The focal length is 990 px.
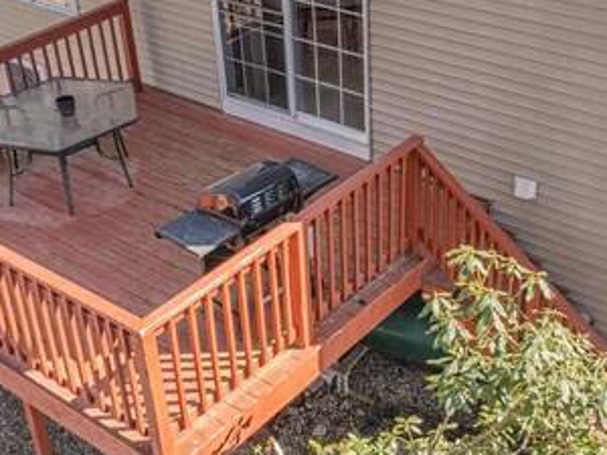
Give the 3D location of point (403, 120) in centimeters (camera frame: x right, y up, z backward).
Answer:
(76, 81, -765)

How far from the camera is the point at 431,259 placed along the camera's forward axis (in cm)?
710

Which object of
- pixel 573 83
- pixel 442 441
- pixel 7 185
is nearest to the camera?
pixel 442 441

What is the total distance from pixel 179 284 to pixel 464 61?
2.53 m

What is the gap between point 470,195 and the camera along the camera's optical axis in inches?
286

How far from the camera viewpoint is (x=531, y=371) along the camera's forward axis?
16.1 ft

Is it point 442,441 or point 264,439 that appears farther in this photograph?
point 264,439

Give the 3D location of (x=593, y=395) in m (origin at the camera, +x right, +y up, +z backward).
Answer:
(1.53, -0.88, -5.16)

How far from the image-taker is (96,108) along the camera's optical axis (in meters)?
8.10

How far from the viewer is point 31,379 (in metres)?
6.17

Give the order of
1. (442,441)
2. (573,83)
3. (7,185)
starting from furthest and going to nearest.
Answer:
(7,185)
(573,83)
(442,441)

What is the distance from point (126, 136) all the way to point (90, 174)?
0.70 m

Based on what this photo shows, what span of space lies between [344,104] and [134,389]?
3.39 metres

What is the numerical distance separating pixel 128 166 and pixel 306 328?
2785mm

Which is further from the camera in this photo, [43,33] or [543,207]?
[43,33]

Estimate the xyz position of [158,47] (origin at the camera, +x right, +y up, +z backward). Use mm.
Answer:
(-1332, 1647, -9298)

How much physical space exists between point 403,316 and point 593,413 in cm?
235

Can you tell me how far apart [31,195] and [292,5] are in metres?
2.56

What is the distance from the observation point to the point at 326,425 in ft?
24.7

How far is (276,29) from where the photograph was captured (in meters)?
8.18

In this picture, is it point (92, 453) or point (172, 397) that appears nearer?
point (172, 397)

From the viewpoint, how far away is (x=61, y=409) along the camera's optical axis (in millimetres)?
5998

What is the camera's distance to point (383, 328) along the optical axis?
7442 mm
